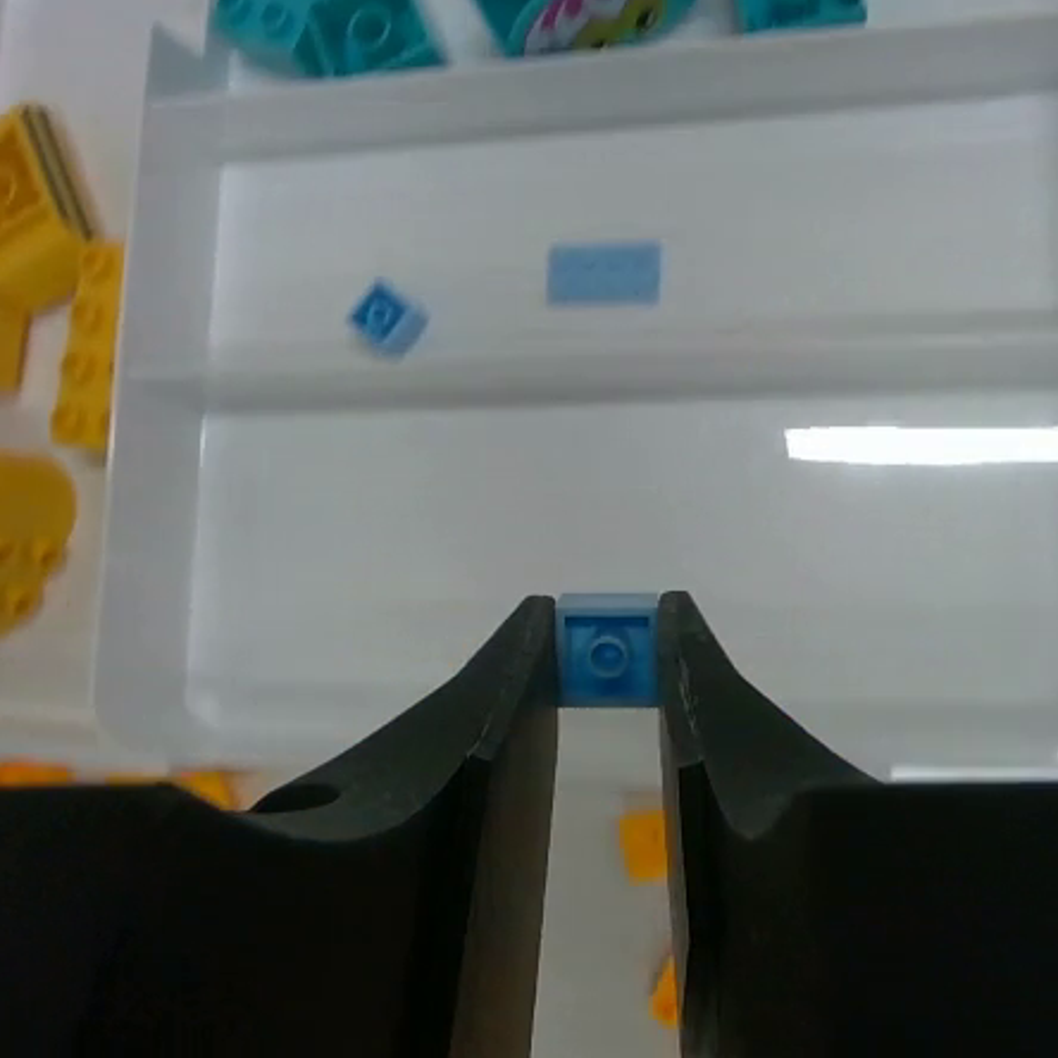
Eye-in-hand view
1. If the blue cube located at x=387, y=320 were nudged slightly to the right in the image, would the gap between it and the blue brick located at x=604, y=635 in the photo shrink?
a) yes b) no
a
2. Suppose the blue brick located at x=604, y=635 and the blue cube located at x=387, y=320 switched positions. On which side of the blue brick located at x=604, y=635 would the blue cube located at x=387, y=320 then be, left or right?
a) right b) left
a
